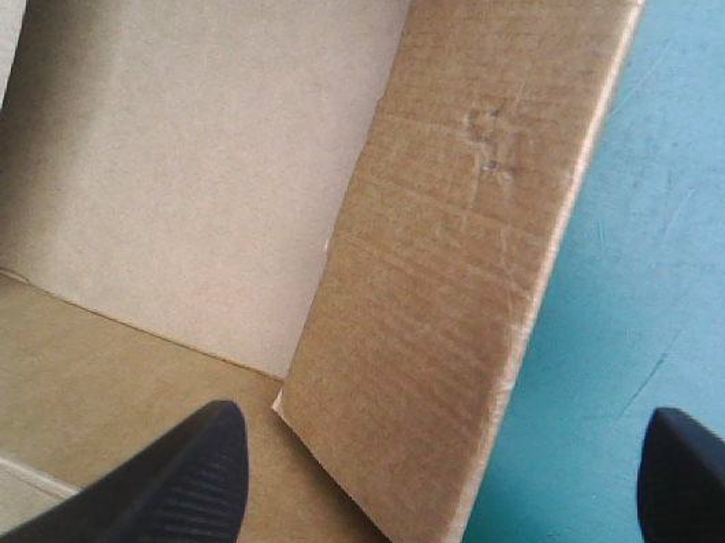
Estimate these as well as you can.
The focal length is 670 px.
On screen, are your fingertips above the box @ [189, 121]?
No.
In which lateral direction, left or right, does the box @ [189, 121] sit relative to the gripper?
Left.
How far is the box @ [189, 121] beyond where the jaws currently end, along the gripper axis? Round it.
Roughly 19 centimeters.
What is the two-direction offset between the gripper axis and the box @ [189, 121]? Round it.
10 centimeters to the left; 3 centimeters up.
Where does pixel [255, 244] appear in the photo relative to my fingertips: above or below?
Above.
